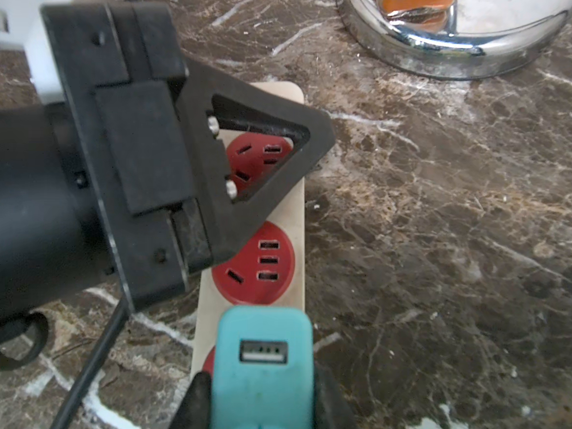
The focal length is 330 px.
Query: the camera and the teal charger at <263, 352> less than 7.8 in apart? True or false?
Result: True
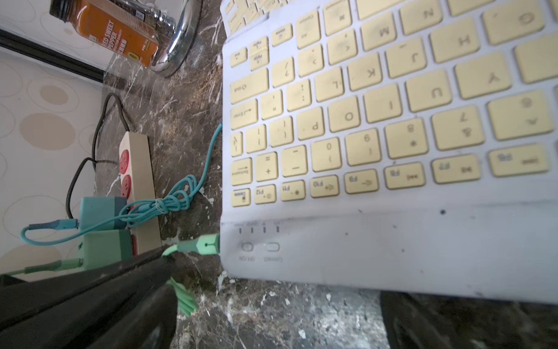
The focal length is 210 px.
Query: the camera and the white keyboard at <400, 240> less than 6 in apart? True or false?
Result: True
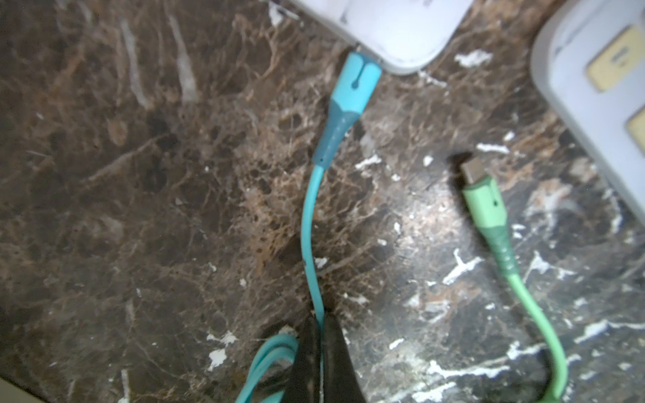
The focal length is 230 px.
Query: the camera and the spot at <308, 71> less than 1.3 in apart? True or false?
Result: False
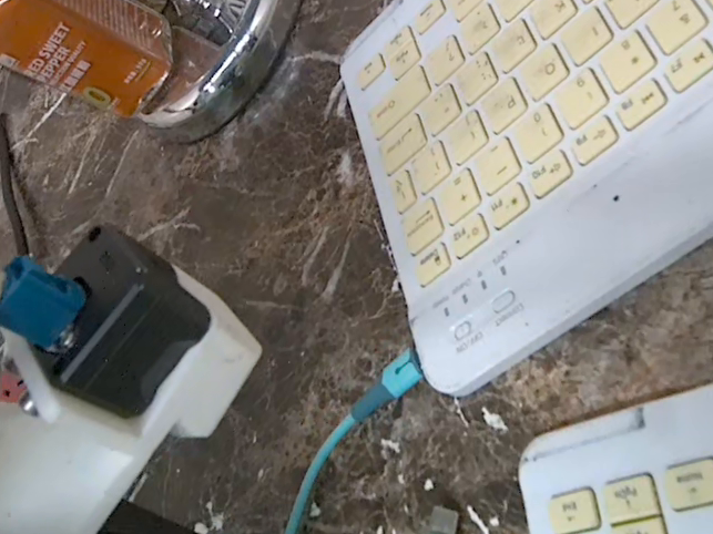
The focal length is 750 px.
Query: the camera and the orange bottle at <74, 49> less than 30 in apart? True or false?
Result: True
